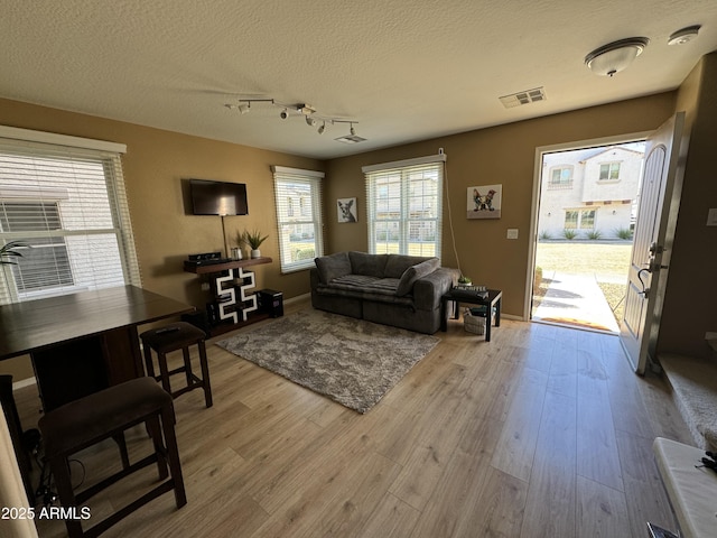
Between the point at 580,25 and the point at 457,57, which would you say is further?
the point at 457,57

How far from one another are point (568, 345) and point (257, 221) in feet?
14.3

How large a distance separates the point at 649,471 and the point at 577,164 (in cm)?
1083

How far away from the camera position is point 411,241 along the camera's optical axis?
471cm

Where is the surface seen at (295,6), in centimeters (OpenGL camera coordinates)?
(-33, 138, -152)

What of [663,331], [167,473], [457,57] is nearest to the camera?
[167,473]

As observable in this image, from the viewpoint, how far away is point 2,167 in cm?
253

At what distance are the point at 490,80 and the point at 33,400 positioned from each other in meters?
4.69

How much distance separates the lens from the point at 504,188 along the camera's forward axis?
373 centimetres

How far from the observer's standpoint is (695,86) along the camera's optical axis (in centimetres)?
226

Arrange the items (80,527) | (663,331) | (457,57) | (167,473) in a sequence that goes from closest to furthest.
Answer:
(80,527)
(167,473)
(457,57)
(663,331)

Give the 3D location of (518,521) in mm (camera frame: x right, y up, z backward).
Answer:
(759, -1201, -1371)

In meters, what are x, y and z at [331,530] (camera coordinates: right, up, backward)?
(-0.13, -1.24, -1.36)

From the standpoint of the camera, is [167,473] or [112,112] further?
[112,112]

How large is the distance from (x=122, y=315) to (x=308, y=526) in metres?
1.58

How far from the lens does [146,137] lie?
328cm

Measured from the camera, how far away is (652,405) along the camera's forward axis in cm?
212

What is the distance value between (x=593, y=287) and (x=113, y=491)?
6.53 metres

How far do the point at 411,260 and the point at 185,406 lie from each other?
10.7ft

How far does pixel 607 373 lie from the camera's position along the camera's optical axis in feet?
8.29

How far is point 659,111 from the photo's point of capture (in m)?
2.83

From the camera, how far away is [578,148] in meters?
3.30
